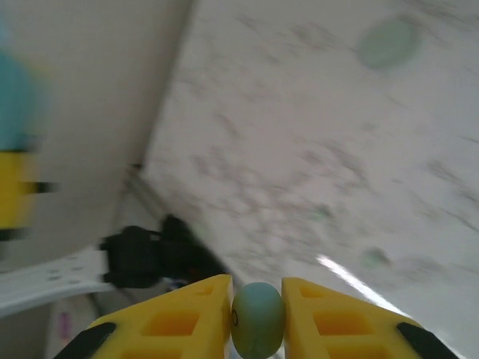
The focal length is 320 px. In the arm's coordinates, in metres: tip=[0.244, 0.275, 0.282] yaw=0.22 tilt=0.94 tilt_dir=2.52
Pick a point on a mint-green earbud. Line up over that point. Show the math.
Mint-green earbud: at (257, 319)
Spot straight below the gripper: (257, 289)
Offset right in the image ≈ 0.008 m
Offset up in the image ≈ -0.005 m
Image right, in the arm's axes = (cos(yaw), sin(yaw)) = (cos(0.22), sin(0.22)) = (0.976, 0.218)
Image up, in the arm's axes = (-sin(yaw), cos(yaw)) = (-0.218, 0.976)
Move = offset right × image right + offset up × image up = 0.008 × (0.976, 0.218) + (-0.005) × (-0.218, 0.976) = (0.009, -0.003) m
New position = tip + move = (0.244, 0.275) + (0.009, -0.003) = (0.253, 0.272) m
Distance to move = √(0.009² + (-0.003)²) = 0.009 m
Lined up before the move (within 0.02 m)? 0.009 < 0.02, so yes
